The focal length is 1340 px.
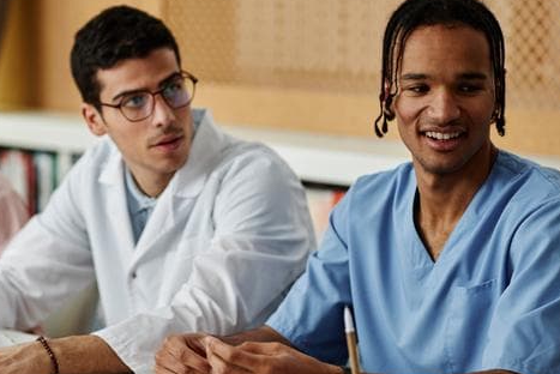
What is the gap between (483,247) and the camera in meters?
2.11

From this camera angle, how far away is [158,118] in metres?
2.63

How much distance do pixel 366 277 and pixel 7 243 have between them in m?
1.17

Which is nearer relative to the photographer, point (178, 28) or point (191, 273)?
point (191, 273)

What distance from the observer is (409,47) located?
7.05ft

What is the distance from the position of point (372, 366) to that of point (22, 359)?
0.60 m

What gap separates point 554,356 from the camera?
1.95 m

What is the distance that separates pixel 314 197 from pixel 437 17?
1649 mm

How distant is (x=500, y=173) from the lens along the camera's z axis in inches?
84.4

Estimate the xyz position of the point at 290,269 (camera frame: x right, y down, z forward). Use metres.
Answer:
(0.02, 0.16, 2.60)

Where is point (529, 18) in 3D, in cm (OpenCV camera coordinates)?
(65, -44, 353)

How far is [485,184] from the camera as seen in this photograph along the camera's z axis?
7.04 feet

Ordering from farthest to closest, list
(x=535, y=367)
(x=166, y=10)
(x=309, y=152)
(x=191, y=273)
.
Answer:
(x=166, y=10), (x=309, y=152), (x=191, y=273), (x=535, y=367)

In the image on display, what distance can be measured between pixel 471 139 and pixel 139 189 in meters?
0.93

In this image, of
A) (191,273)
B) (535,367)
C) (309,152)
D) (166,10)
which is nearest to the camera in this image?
(535,367)

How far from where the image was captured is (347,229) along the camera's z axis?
2334 millimetres

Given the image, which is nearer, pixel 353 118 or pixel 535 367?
pixel 535 367

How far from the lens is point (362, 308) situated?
90.7 inches

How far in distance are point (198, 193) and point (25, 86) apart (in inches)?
95.7

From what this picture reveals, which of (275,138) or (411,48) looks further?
(275,138)

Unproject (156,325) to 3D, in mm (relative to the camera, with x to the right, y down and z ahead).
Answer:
(-214, 240, 2303)

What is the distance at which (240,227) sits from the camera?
2.57 meters

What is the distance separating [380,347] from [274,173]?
0.51 meters
